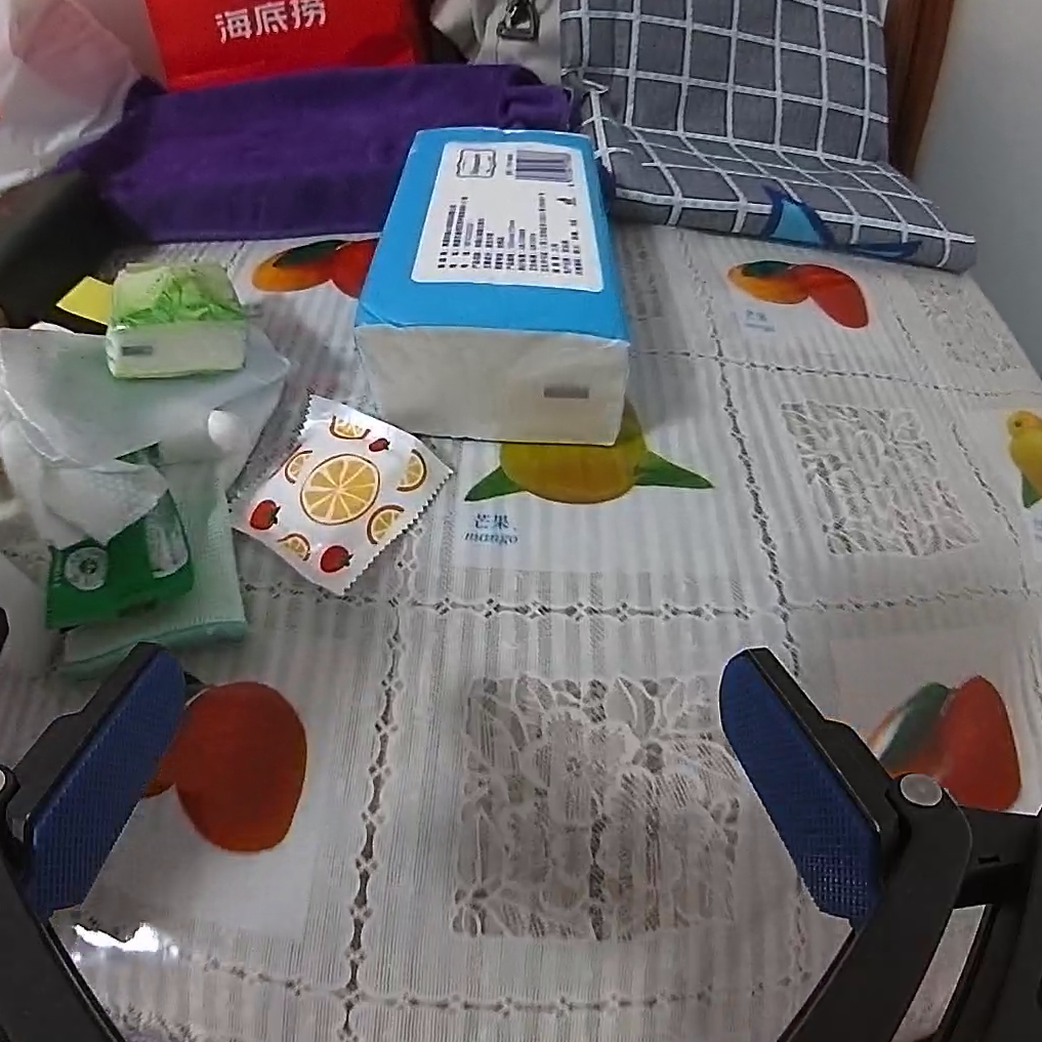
need width of the blue tissue pack
Answer in centimeters. Roughly is fine.
To fit around the blue tissue pack, the fingers should spread 9 centimetres.
How far is the small fruit-print wipe packet from me, looking through this camera, in centimeters? Roughly is fine.
Measured from the camera, the small fruit-print wipe packet is 22 centimetres away.
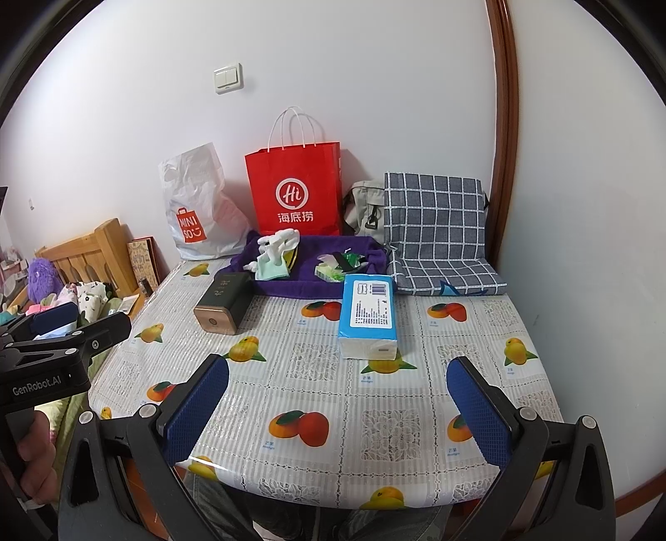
How far is the blue tissue pack from me, looking through this camera, in centimeters? Roughly is fine.
Measured from the camera, the blue tissue pack is 38 centimetres away.
